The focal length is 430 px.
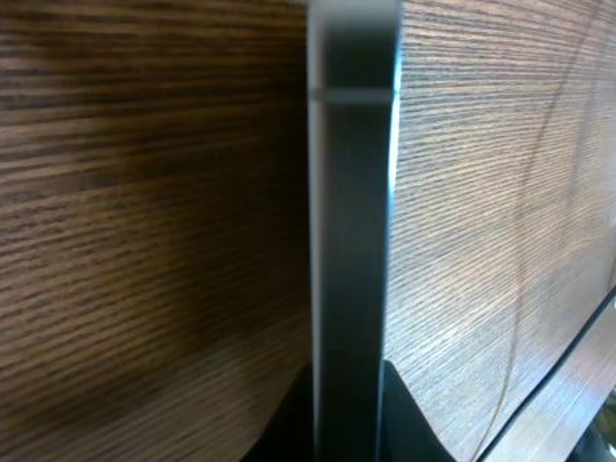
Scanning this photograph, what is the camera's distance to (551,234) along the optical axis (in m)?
0.23

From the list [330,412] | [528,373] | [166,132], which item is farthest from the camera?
[528,373]

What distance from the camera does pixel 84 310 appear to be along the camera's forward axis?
8.2 centimetres

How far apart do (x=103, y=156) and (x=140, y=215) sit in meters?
0.01

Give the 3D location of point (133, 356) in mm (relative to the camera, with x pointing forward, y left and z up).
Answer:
(90, 35, -25)

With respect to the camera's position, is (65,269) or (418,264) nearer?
(65,269)

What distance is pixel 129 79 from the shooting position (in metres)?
0.07

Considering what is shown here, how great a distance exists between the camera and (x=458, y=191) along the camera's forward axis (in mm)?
153

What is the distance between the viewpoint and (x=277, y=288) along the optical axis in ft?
0.36

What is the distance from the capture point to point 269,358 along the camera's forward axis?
0.12 metres

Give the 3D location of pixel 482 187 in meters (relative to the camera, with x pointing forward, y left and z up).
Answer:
(0.164, -0.069, 0.017)

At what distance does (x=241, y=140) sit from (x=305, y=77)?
0.02 metres

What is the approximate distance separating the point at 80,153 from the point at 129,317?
3.3 centimetres

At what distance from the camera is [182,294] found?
0.09 m

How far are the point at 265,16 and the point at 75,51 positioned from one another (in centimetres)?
3.5

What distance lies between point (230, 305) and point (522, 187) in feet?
0.49

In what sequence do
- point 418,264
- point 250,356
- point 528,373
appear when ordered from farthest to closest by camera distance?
point 528,373
point 418,264
point 250,356

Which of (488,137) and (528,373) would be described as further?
(528,373)

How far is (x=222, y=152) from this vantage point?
0.290 feet

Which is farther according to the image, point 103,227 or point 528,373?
point 528,373

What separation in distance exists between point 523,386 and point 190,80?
0.31 m

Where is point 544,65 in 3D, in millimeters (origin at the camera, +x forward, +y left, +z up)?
(168, -97, 68)

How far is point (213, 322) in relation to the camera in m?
0.10
